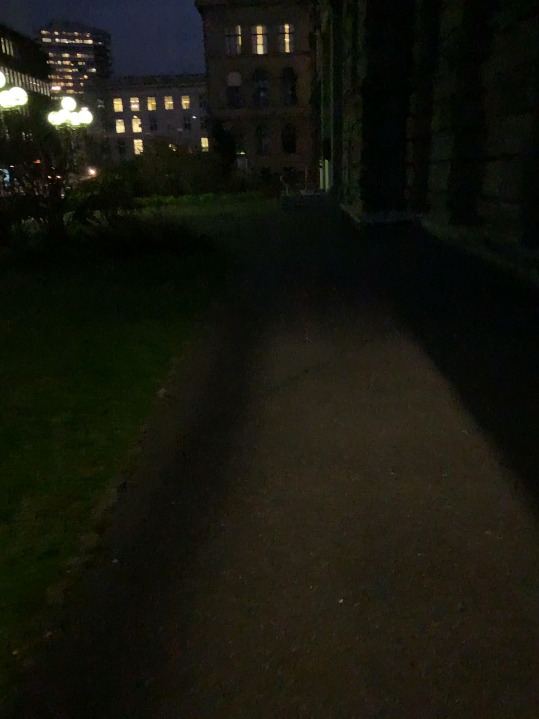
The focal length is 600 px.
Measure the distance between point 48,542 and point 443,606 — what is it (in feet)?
4.94

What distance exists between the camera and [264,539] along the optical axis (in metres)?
2.33

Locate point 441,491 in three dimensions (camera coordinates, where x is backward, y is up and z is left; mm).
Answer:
(-2588, -608, -750)

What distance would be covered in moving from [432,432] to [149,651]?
1861 millimetres

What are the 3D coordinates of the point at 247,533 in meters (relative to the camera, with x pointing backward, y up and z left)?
(-2.37, -0.72, 0.08)

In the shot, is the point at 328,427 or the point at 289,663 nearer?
the point at 289,663

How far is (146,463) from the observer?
117 inches

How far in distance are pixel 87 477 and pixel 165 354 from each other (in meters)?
1.88

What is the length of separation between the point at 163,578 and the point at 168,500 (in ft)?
1.74

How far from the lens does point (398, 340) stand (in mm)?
4734

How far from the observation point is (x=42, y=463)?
297 cm

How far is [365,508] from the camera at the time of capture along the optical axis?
2.49 metres

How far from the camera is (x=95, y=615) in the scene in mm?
1991

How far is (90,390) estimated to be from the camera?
3898 millimetres

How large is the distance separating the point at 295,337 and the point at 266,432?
5.88 ft

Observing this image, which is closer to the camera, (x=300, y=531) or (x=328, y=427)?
(x=300, y=531)

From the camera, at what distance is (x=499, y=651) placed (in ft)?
5.78

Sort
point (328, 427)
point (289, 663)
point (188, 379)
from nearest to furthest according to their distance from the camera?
point (289, 663), point (328, 427), point (188, 379)

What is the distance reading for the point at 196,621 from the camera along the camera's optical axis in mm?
1933

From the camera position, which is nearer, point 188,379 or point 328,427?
point 328,427

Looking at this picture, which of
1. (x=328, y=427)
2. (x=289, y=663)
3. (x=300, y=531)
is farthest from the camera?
(x=328, y=427)

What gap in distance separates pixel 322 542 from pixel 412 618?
19.0 inches

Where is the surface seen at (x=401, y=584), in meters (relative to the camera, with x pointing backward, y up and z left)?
(-2.05, -0.80, -0.46)
